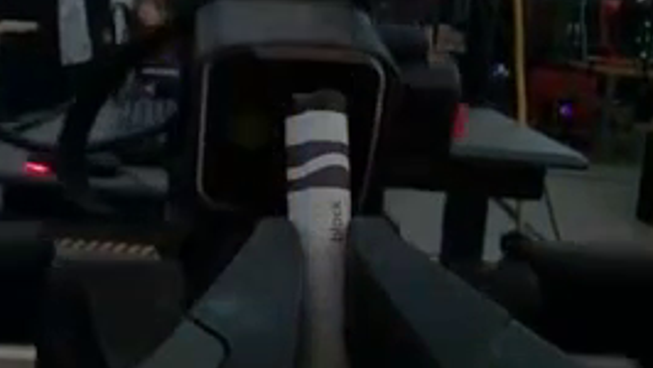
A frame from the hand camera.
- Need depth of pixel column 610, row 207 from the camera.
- Approximately 4532 mm.
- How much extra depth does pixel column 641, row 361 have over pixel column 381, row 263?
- Approximately 111 mm.
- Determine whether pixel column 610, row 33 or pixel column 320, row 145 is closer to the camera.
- Pixel column 320, row 145.
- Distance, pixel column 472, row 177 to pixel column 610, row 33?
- Approximately 4361 mm.
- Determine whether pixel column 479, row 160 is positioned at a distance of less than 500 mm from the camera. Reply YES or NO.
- NO.
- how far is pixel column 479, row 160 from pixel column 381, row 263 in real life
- Approximately 919 mm.
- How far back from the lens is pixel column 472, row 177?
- Approximately 1002 mm.
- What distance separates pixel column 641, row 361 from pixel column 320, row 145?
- Approximately 130 mm.
